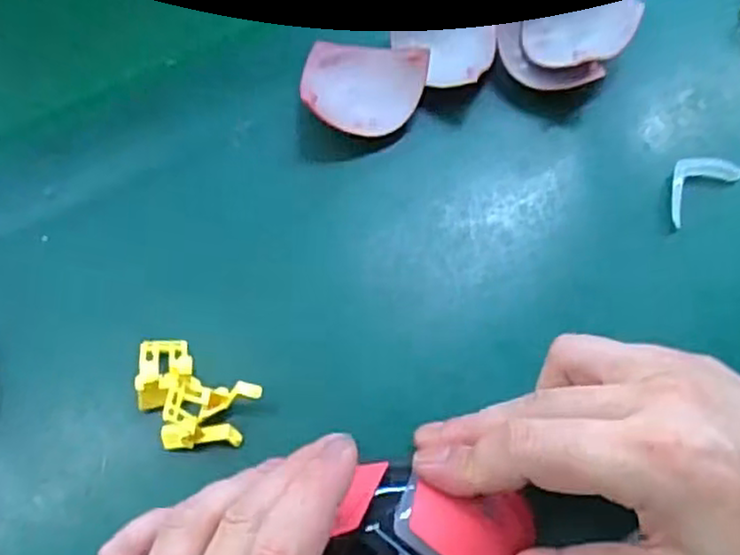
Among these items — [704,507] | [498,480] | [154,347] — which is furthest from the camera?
[154,347]

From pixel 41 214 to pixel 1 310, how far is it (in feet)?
0.16

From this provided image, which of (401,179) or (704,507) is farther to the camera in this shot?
(401,179)

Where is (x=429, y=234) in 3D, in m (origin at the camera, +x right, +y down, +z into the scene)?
(0.031, -0.023, 0.373)

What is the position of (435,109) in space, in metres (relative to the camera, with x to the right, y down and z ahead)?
(0.034, -0.088, 0.369)

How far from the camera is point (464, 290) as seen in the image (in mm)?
375

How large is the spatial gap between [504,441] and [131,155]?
0.743ft

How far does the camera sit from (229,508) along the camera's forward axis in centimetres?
24.2

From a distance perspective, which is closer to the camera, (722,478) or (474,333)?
(722,478)

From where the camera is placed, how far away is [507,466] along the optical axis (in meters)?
0.23

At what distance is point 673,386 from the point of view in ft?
0.77

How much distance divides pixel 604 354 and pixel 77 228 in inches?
9.41

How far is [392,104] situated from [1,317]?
20.4 cm

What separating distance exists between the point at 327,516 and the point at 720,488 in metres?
0.12

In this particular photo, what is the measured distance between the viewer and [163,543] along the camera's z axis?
23.5 centimetres

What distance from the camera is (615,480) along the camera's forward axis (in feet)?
0.72

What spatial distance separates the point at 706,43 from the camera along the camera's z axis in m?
0.39

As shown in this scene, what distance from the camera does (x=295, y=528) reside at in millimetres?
213

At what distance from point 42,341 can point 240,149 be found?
126 mm

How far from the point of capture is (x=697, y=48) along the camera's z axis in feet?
1.29

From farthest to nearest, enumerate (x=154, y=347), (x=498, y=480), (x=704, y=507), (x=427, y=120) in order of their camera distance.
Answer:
1. (x=427, y=120)
2. (x=154, y=347)
3. (x=498, y=480)
4. (x=704, y=507)

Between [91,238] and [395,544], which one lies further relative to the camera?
[91,238]

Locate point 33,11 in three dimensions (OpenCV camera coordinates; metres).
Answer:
(-0.407, -0.321, 0.868)
